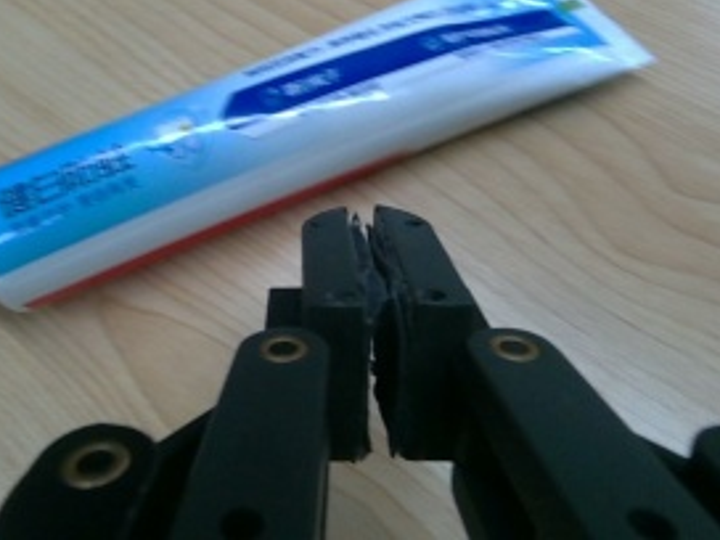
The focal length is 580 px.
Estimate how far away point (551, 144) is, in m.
0.165
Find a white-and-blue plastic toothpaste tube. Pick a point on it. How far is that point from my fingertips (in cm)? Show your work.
Where the fingertips would meet: at (356, 255), depth: about 11.2 cm
White-and-blue plastic toothpaste tube: at (493, 43), depth: about 16.1 cm
Forward = object depth - fingertip depth = 16.1 - 11.2 = 4.9 cm
Right of the fingertips: about 4.2 cm
Down from the fingertips: about -5.6 cm
Straight-line distance = sqrt(forward^2 + right^2 + down^2) = sqrt(4.9^2 + 4.2^2 + (-5.6)^2) = 8.5 cm
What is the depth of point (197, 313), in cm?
15.5
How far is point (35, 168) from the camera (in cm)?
14.0
